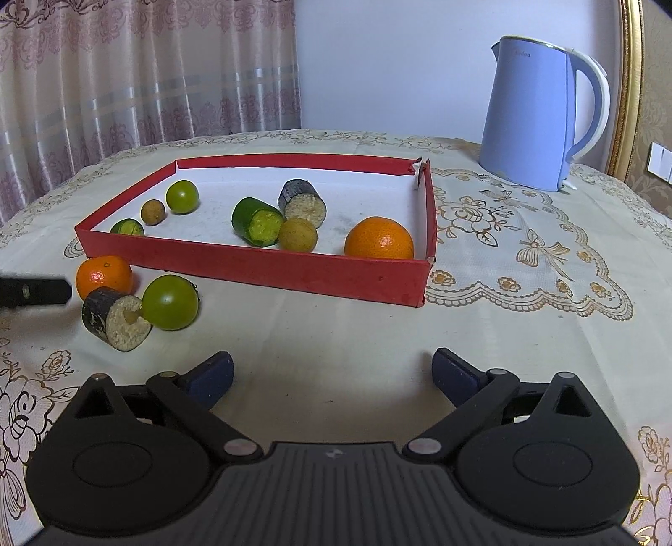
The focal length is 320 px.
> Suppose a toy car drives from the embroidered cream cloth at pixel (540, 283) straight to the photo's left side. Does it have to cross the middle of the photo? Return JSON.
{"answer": "yes"}
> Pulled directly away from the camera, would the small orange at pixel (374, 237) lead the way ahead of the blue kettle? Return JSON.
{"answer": "no"}
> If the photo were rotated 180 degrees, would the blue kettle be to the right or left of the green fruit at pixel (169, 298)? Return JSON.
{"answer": "left"}
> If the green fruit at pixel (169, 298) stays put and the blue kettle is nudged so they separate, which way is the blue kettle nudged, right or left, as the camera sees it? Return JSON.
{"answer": "right"}
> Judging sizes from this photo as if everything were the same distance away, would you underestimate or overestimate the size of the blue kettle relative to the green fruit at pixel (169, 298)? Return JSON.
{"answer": "underestimate"}
